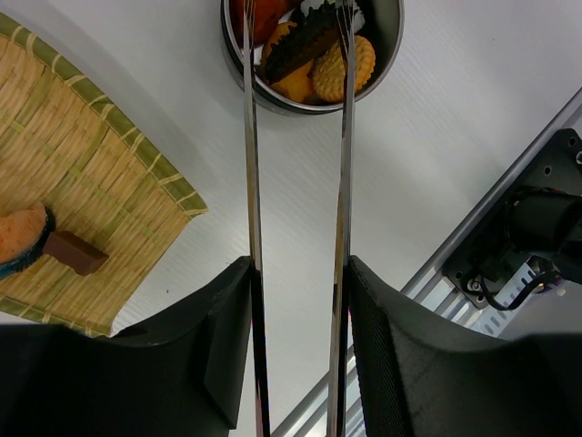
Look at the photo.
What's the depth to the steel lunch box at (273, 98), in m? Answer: That's 0.230 metres.
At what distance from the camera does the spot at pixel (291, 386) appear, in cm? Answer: 34.1 centimetres from the camera.
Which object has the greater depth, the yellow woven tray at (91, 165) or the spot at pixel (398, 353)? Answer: The yellow woven tray at (91, 165) lies farther out.
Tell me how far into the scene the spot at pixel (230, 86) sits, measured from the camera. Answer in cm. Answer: About 27.6 centimetres.
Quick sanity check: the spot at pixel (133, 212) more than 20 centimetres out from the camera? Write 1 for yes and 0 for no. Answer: 1
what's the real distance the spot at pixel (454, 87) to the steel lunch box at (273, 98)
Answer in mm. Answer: Around 192 millimetres.
